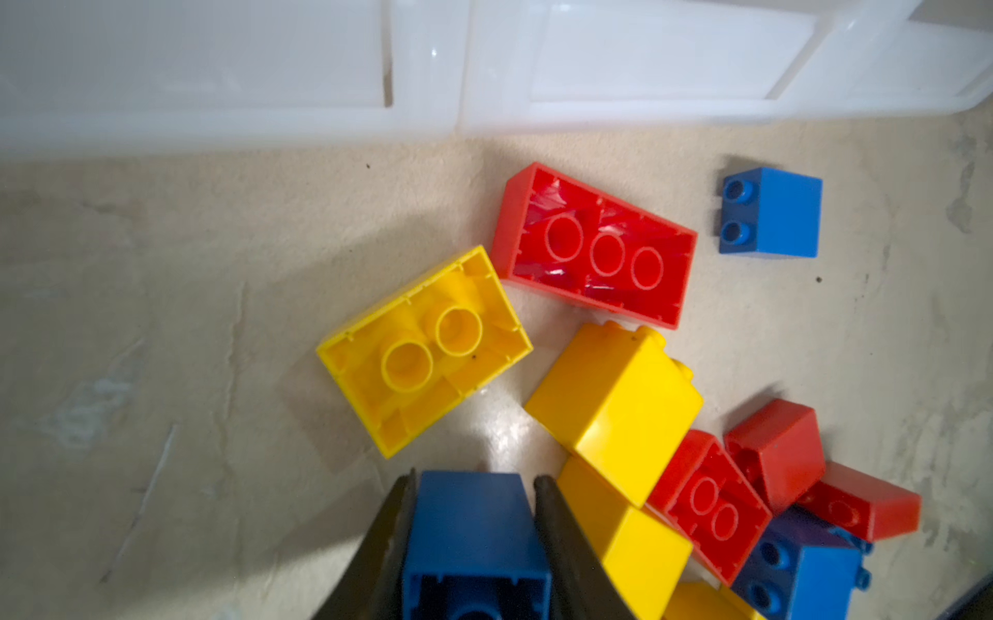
On the image's horizontal axis, does the small blue plastic brick at (770, 210) fall left or right of the yellow brick at (615, 401)?
=> right
For grasp planning: is the width of the small blue plastic brick at (770, 210) less than 2 inches? (yes/no)
=> yes
In the image, is the long red lego at (581, 246) up or down from the blue lego at (801, 573)?
=> up
Pick the yellow brick at (615, 401) as your reference: is the blue lego at (801, 573) to the left or to the right in the frame?
=> right
